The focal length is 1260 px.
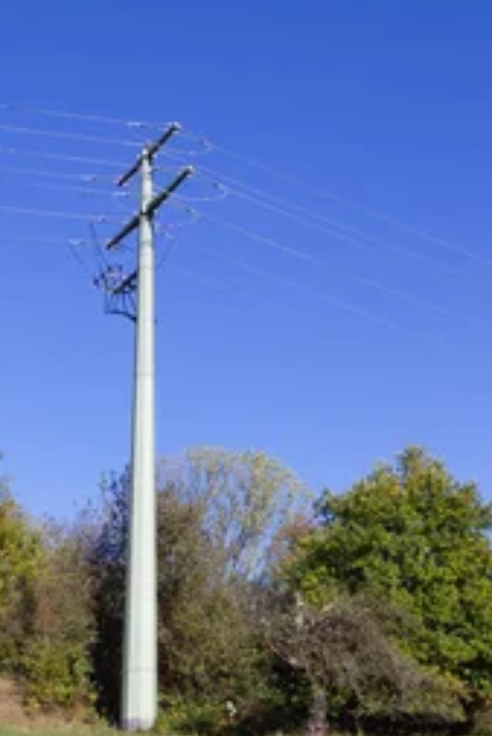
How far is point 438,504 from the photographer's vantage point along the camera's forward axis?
3700 cm

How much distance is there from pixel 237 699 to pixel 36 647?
598cm

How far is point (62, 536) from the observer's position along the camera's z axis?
4106cm

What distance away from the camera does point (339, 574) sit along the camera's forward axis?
36595mm

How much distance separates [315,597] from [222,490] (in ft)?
66.7

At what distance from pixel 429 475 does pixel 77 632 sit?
1147cm

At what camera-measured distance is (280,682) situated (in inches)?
1366

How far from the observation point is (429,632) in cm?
3470

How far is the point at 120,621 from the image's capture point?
1466 inches

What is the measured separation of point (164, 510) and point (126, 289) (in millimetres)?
7005

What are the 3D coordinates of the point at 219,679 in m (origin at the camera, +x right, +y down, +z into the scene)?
(-0.73, 8.81, 34.73)

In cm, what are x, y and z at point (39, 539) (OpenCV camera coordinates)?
(-761, 635, 4561)

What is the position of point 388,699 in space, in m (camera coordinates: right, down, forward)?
(3.82, 8.87, 32.91)

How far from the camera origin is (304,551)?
3813cm

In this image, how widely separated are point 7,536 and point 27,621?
10.7m

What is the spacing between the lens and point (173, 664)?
117 feet

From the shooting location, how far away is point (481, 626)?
35203 mm

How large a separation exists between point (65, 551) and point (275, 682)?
815 cm
